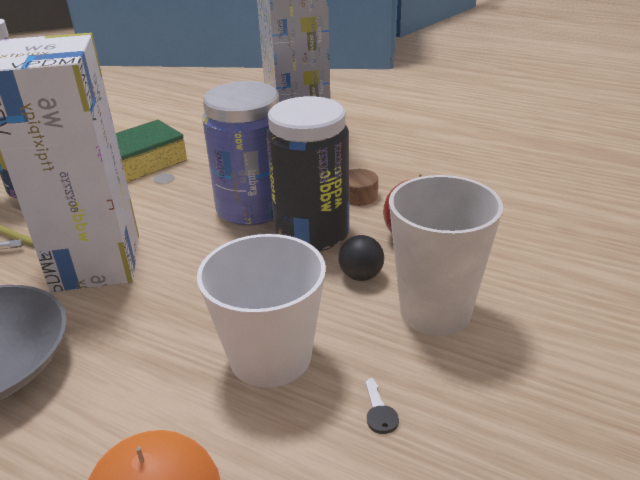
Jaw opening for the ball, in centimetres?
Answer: Approx. 3.8 cm
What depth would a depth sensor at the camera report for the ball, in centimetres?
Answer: Approx. 53.3 cm
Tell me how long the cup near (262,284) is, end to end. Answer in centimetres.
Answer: Approx. 10.8 cm
